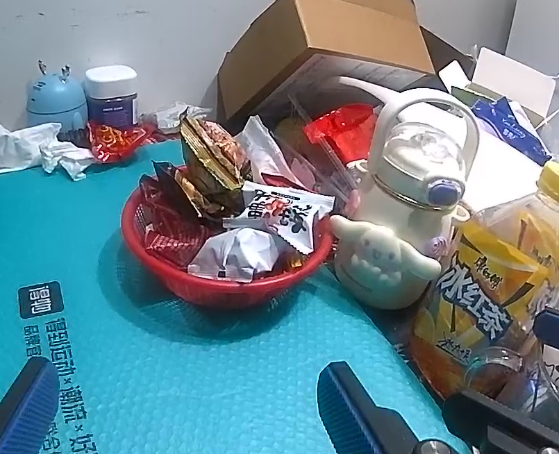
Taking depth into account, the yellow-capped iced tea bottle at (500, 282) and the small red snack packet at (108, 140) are 45.4 cm apart.
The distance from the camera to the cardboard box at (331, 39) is 47.2 cm.
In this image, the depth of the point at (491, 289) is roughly 26.9 cm.
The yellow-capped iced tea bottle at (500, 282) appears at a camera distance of 26.1 cm.
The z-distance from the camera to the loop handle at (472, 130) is 33.1 cm.
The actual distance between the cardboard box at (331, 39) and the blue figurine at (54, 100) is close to 35.3 cm.
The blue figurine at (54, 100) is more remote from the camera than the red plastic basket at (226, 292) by 17.4 cm.
